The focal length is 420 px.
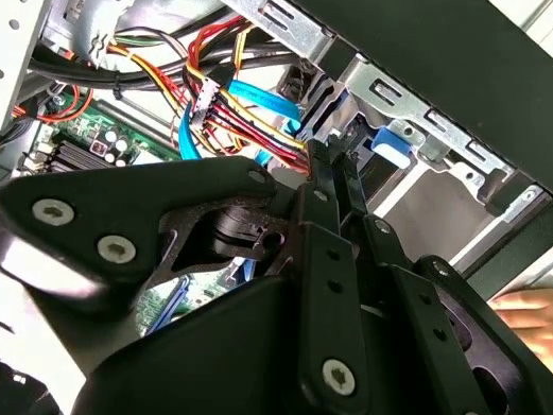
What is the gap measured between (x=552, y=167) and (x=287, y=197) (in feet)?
0.366

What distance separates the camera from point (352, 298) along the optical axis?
0.083 metres

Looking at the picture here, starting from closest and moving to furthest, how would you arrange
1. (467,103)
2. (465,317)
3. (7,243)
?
(7,243) < (465,317) < (467,103)

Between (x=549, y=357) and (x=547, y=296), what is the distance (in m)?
0.058

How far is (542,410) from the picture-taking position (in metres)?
0.082

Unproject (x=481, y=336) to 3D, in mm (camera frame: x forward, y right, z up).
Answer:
(103, 51, -32)

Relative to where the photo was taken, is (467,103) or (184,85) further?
(184,85)

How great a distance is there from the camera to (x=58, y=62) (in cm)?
23.4

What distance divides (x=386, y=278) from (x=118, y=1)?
8.63 inches

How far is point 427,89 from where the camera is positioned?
0.144 meters

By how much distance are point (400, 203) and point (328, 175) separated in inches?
7.07

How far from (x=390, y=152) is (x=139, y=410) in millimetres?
138

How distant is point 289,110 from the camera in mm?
215

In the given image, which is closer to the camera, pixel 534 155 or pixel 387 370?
pixel 387 370

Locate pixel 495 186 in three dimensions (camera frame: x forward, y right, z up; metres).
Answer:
(0.172, 0.092, 0.009)

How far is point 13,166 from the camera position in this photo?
34.8 centimetres

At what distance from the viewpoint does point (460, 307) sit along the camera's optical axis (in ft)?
0.355

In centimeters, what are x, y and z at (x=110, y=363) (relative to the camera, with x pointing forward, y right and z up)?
(6.1, -2.4, -2.2)

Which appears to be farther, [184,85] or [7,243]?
[184,85]

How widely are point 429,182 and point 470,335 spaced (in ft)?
0.610

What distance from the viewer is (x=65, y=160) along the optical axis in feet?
1.082

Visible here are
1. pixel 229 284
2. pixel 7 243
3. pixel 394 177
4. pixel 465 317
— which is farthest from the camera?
pixel 229 284

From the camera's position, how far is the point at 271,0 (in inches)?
5.27
